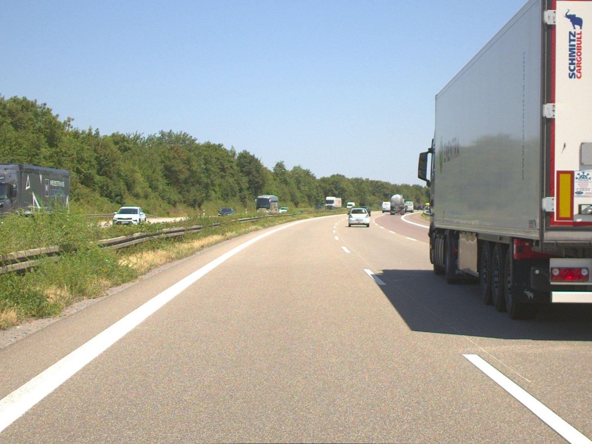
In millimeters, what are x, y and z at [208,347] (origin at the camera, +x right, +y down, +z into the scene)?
(-939, 1341, 13579)

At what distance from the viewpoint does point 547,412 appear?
9494 mm

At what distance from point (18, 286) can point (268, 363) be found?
20.1ft

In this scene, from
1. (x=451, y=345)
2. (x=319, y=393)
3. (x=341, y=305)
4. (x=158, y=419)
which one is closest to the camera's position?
(x=158, y=419)

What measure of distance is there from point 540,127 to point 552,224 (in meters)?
1.45

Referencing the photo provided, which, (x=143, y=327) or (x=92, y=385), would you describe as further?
(x=143, y=327)

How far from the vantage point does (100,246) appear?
2574 cm

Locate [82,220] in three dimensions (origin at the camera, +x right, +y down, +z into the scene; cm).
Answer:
(-426, -3, 2534)

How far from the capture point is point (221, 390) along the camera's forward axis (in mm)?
10557

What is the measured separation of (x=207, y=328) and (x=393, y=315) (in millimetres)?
3193

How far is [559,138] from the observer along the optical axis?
13.9 meters

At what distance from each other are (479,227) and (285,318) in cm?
548

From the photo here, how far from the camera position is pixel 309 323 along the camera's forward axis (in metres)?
16.5

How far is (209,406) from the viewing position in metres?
9.62

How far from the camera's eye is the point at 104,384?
35.4ft

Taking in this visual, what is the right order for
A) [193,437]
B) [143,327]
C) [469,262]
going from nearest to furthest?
1. [193,437]
2. [143,327]
3. [469,262]

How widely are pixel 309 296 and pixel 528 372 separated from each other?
9987mm

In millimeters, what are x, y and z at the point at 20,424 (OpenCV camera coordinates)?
(-1890, 1382, 8691)

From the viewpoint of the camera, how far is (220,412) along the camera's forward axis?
932 cm

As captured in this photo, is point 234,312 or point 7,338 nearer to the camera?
point 7,338

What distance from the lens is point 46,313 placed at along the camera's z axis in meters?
16.9

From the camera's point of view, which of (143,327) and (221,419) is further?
(143,327)

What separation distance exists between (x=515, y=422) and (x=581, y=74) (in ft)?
16.1
